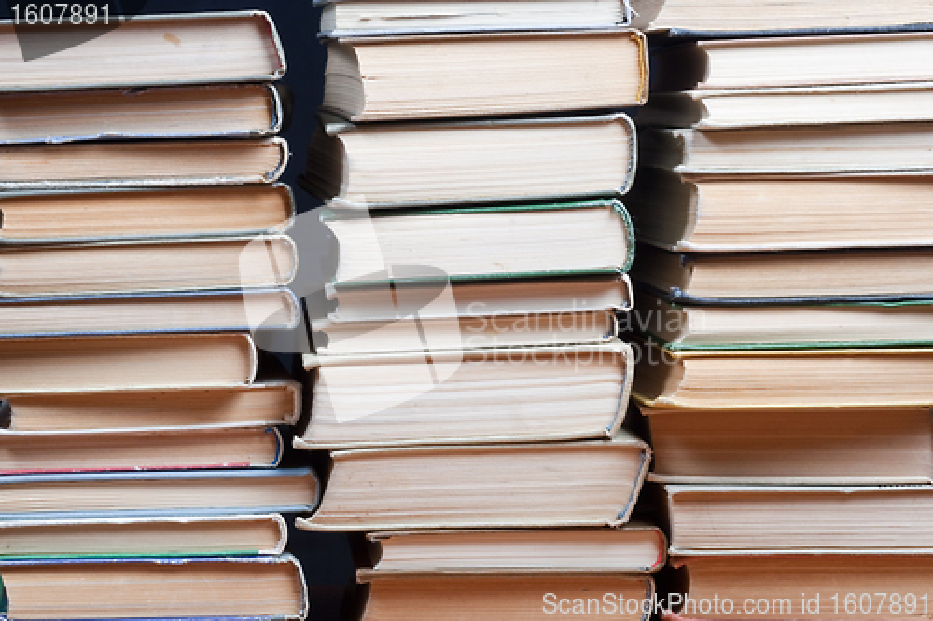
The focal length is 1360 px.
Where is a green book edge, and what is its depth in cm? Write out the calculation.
Pixel: (497, 209)
Endpoints: (321, 220), (631, 235)
Apparent span = √((631 - 321)² + (235 - 220)²) = 310 px
True span ≈ 12.3 cm
Distance = focal length · true span / apparent span = 1360 · 12.3 / 310 = 54.0 cm
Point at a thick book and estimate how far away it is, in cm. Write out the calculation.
Pixel: (484, 487)
Endpoints: (297, 524), (644, 472)
Apparent span = √((644 - 297)² + (524 - 472)²) = 351 px
True span ≈ 14.4 cm
Distance = focal length · true span / apparent span = 1360 · 14.4 / 351 = 55.8 cm
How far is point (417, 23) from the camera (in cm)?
52.5
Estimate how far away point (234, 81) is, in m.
0.528
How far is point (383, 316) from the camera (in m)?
0.548
